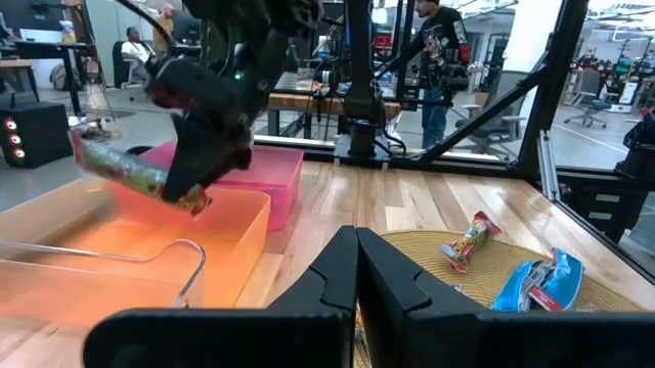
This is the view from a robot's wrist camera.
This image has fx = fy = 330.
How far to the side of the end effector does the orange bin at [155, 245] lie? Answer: left 23.0 centimeters
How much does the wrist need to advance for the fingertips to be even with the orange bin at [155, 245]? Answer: about 26.5 centimeters
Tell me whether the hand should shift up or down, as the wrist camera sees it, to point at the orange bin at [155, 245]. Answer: down
